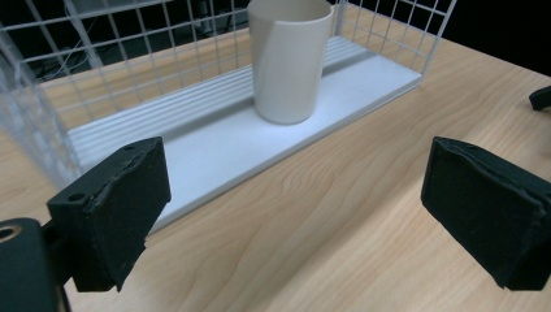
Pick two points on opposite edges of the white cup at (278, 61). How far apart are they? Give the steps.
True size ≈ 6.2 cm
Edge pixels: (252, 61), (322, 61)
Size in pixels = 322 − 252 = 70 px
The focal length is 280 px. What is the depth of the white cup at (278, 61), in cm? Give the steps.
Distance = focal length × true size / size in pixels = 280 × 6.2 / 70 = 24.8 cm
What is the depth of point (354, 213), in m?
0.235
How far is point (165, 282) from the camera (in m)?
0.192
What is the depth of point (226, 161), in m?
0.251
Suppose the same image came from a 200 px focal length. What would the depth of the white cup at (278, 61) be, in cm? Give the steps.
Distance = focal length × true size / size in pixels = 200 × 6.2 / 70 = 17.7 cm
